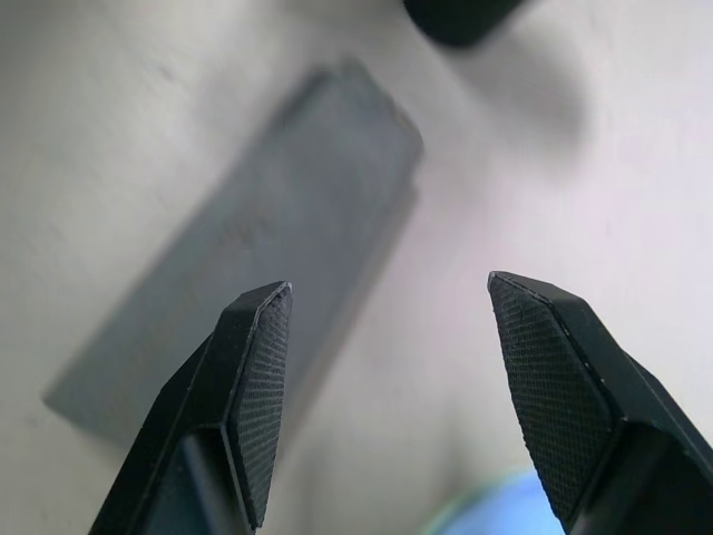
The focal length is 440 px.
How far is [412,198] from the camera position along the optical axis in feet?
0.68

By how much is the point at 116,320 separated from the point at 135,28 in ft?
0.38

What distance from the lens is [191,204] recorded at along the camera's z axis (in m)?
0.16

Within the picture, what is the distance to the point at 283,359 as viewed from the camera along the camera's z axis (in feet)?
0.30

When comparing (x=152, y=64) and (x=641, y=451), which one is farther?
(x=152, y=64)

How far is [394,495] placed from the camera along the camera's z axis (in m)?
0.17

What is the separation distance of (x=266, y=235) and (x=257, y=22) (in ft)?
0.35

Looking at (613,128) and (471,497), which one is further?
(613,128)

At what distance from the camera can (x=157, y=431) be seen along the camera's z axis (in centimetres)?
6.1

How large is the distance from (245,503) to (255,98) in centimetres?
16.4

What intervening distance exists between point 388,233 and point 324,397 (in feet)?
0.25

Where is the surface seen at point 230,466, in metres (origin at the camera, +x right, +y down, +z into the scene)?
(-0.017, 0.028, 0.063)

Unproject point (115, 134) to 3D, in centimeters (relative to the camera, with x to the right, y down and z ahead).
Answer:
(-8.7, -5.0, 16.2)

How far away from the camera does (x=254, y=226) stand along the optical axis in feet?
0.53

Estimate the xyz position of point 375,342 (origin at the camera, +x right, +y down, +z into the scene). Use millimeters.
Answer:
(10, 30, 180)

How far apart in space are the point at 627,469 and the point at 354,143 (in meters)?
0.14

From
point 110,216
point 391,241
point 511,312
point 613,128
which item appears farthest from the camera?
point 613,128

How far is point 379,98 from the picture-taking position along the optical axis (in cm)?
18.1

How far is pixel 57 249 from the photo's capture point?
0.14m

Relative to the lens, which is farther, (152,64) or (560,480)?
(152,64)

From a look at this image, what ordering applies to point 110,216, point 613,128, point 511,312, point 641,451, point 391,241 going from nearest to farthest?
point 641,451 < point 511,312 < point 110,216 < point 391,241 < point 613,128

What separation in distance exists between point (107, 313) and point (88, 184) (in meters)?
0.05

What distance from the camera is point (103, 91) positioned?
164 mm
